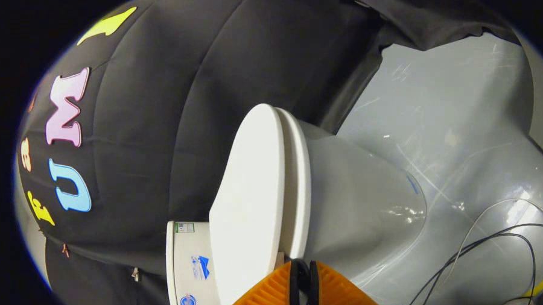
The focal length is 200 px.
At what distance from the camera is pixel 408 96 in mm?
542

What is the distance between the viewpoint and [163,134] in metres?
0.650

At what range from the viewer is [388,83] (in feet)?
2.093

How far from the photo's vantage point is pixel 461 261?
0.682 feet

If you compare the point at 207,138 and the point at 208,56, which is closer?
the point at 208,56

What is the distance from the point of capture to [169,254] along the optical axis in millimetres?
446

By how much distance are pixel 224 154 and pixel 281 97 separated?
1.053ft

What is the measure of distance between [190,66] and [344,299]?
2.340 ft

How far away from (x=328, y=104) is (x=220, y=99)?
1.361 ft

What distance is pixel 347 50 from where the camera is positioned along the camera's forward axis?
64.2cm

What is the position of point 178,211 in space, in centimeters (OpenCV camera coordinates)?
(-45.6, 29.8, 83.7)

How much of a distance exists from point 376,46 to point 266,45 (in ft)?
1.520

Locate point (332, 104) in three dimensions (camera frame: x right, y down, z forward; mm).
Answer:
(237, -233, 764)

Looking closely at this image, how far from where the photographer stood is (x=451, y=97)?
0.392m

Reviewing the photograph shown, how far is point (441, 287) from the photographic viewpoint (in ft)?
0.709

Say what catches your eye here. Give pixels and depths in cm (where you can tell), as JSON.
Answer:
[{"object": "seat", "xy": [298, 184]}, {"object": "shiny grey floor sheet", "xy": [457, 124], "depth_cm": 36.1}, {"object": "bowl", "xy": [363, 209]}, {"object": "tank", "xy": [186, 269], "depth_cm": 42.6}]

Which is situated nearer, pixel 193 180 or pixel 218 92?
pixel 218 92

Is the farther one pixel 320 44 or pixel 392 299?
pixel 320 44
